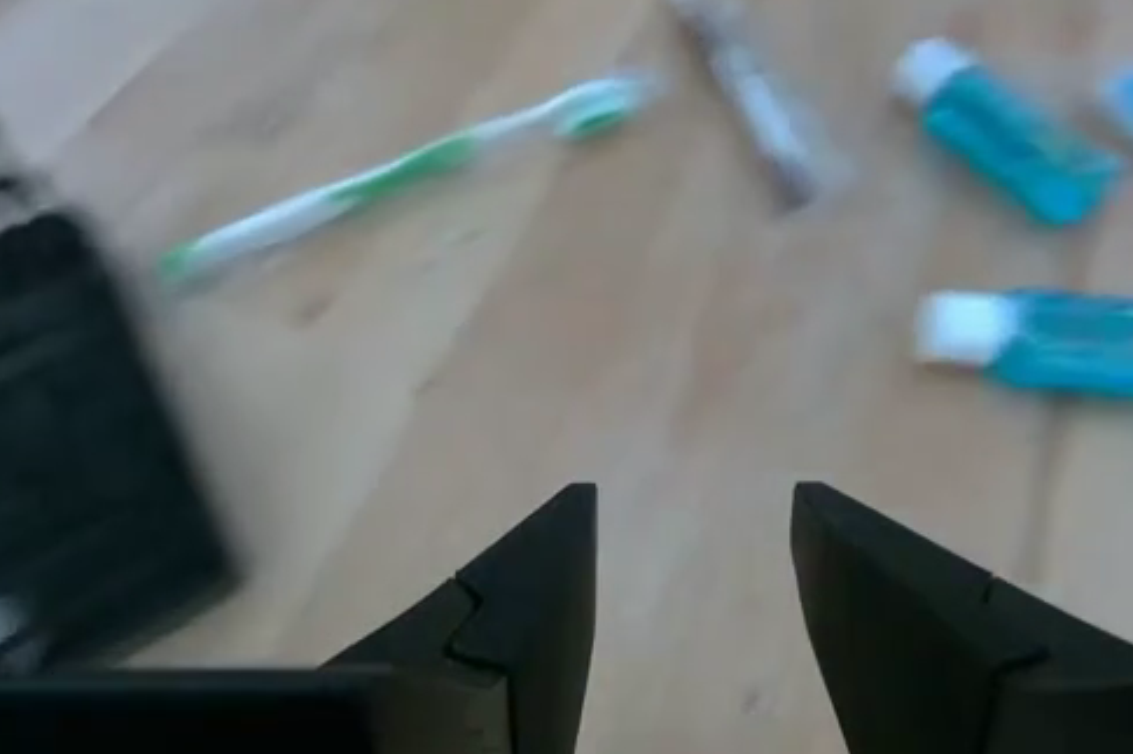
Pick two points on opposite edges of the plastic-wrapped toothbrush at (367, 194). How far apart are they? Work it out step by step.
Actual size ≈ 19.9 cm
Opposite edges: (165, 272), (655, 84)
Size in pixels = √((655 - 165)² + (272 - 84)²) = 525 px
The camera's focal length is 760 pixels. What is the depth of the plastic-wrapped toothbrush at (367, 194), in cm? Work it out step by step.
Depth = focal length · actual size / size in pixels = 760 · 19.9 / 525 = 28.8 cm
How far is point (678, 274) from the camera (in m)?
0.265
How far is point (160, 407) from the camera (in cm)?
23.0
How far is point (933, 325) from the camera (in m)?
0.238
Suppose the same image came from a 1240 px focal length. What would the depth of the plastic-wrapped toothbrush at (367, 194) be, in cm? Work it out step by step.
Depth = focal length · actual size / size in pixels = 1240 · 19.9 / 525 = 47.0 cm
